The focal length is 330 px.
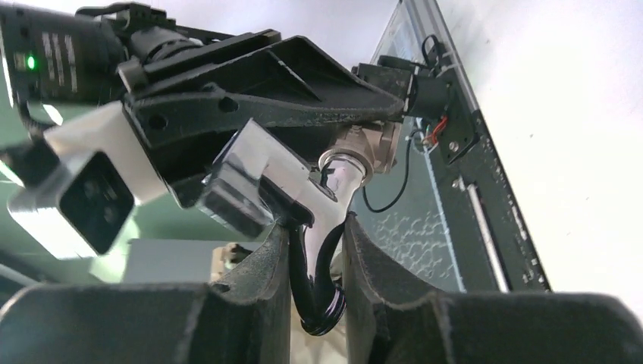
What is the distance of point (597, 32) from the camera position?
0.954 feet

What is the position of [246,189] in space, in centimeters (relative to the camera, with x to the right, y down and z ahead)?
(-2.7, 0.3, 11.5)

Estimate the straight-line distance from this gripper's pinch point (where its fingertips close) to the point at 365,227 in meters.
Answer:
0.636

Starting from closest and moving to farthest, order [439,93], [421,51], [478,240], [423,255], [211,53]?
1. [211,53]
2. [478,240]
3. [439,93]
4. [423,255]
5. [421,51]

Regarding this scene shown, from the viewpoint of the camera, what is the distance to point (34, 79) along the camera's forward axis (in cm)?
17.6

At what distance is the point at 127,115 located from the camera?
15.8 centimetres

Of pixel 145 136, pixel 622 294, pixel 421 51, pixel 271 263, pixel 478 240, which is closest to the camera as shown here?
pixel 622 294

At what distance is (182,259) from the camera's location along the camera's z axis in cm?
193.0

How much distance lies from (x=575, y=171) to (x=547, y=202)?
0.132 ft

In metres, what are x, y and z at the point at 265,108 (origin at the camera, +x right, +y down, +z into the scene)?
(-0.027, -0.034, 0.153)

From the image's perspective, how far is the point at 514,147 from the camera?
37.2 cm

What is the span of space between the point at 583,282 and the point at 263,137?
1.053 feet

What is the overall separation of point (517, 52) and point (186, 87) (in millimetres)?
378

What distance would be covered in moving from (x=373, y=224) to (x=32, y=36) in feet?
2.112

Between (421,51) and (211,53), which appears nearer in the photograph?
(211,53)

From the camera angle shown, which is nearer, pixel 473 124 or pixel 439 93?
pixel 473 124

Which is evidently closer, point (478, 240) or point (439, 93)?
point (478, 240)

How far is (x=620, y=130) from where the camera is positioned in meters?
0.268

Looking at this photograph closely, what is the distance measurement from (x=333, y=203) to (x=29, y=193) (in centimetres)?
12.9

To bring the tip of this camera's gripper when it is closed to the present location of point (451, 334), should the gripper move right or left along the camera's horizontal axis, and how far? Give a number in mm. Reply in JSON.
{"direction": "right", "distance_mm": 16}

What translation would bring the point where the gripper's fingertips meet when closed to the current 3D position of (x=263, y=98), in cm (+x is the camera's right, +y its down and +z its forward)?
(-2.7, -5.6, 0.4)

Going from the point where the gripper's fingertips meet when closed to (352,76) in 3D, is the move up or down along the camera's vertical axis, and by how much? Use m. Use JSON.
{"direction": "up", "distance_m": 0.071}

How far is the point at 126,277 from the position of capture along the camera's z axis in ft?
6.028

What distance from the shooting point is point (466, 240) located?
0.432 meters

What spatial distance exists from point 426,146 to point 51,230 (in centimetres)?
49.1

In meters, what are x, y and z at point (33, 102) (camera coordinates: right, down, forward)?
(-0.165, -0.045, 0.183)

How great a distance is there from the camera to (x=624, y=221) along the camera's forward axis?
10.29 inches
